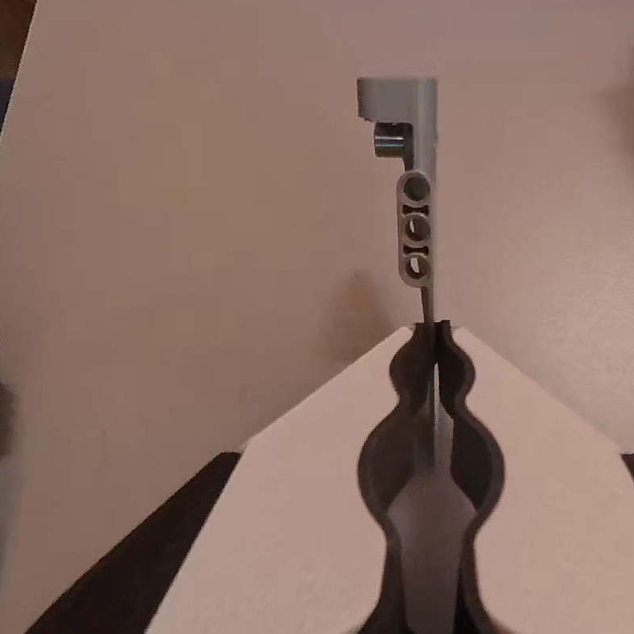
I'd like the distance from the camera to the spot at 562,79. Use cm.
Approximately 19.8cm.
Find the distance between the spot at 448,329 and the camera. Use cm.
Approximately 12.6cm.
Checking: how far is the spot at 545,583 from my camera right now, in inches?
Approximately 2.7in.
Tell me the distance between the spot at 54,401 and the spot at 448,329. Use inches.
Approximately 4.5in.
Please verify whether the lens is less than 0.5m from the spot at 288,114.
Yes.
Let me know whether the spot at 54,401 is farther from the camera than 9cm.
Yes.
